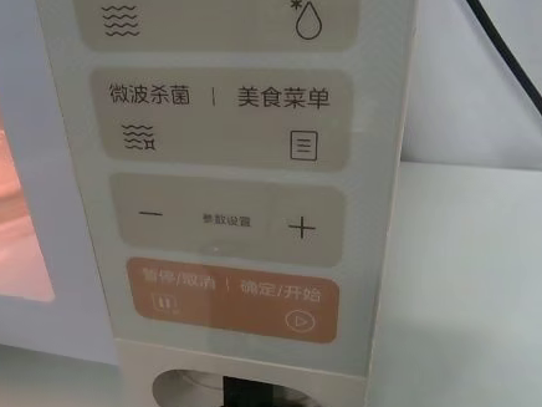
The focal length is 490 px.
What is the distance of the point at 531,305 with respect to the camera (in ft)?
0.869

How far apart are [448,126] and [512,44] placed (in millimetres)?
73

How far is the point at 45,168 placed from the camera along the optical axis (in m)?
0.124

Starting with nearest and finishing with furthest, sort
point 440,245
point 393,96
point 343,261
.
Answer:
point 393,96 → point 343,261 → point 440,245

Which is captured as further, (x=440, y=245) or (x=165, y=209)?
(x=440, y=245)

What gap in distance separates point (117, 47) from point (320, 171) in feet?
0.170

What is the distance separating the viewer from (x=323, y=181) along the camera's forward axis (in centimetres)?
11.1

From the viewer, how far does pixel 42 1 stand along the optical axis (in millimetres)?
101

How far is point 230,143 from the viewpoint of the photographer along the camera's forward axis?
0.111m

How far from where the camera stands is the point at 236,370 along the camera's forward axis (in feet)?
0.516

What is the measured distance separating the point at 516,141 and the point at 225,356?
334mm

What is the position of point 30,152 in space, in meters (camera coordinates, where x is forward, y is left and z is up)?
(0.122, 0.062, 0.013)

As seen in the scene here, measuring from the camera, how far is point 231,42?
3.89 inches

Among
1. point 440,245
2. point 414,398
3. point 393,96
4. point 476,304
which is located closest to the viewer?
point 393,96

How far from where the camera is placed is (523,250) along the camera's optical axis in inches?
12.03

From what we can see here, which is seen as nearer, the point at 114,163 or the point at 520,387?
the point at 114,163

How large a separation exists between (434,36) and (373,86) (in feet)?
1.003

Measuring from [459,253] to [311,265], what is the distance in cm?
20.9

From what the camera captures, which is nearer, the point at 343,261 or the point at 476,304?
the point at 343,261

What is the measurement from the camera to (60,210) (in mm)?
130

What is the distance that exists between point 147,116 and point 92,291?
0.064 meters

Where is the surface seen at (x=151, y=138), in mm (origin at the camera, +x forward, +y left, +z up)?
(113, 28, 15)

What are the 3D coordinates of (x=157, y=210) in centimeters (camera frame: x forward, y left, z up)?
(12.4, 2.9, -0.2)
